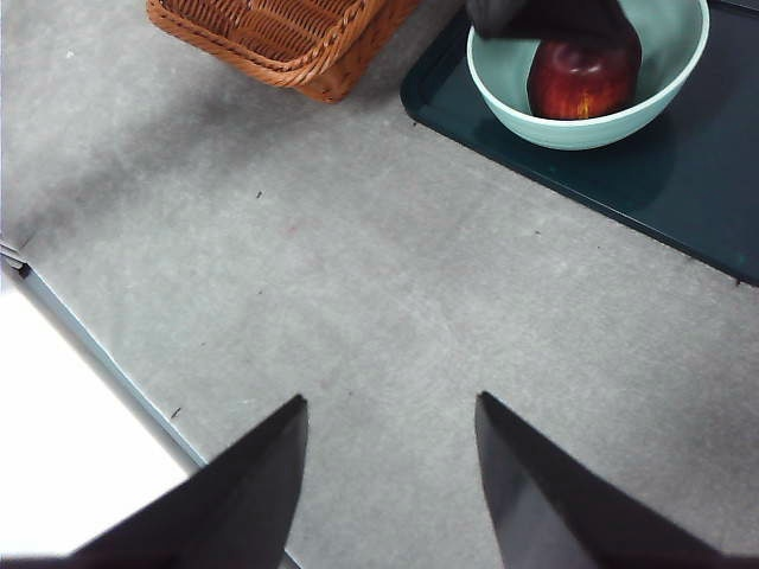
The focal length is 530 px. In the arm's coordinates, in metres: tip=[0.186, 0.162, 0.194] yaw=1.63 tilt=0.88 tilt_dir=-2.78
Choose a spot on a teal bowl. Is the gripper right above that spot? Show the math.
Teal bowl: pixel (673, 26)
Spot straight below the gripper: (502, 484)
Error right in the picture ≈ 0.117 m
Error up in the picture ≈ 0.225 m
Picture right, in the arm's axes = (cos(yaw), sin(yaw)) = (cos(1.63), sin(1.63)) = (-0.059, 0.998)
Picture up, in the arm's axes = (-sin(yaw), cos(yaw)) = (-0.998, -0.059)
Move = error right * picture right + error up * picture up = 0.117 * (-0.059, 0.998) + 0.225 * (-0.998, -0.059) = (-0.231, 0.103) m
New position = tip + move = (0.186, 0.162) + (-0.231, 0.103) = (-0.045, 0.265) m
Length of the move = sqrt((-0.231)^2 + 0.103^2) = 0.253 m
Lined up (within 0.02 m)? 0.253 >= 0.02, so no
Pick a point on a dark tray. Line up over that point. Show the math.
Dark tray: pixel (678, 180)
Spot straight below the gripper: (502, 484)
Error right in the picture ≈ 0.109 m
Error up in the picture ≈ 0.155 m
Picture right, in the arm's axes = (cos(yaw), sin(yaw)) = (cos(1.63), sin(1.63)) = (-0.059, 0.998)
Picture up, in the arm's axes = (-sin(yaw), cos(yaw)) = (-0.998, -0.059)
Move = error right * picture right + error up * picture up = 0.109 * (-0.059, 0.998) + 0.155 * (-0.998, -0.059) = (-0.161, 0.100) m
New position = tip + move = (0.186, 0.162) + (-0.161, 0.100) = (0.025, 0.262) m
Length of the move = sqrt((-0.161)^2 + 0.100^2) = 0.190 m
Lined up to begin with (within 0.02 m)? 0.190 >= 0.02, so no
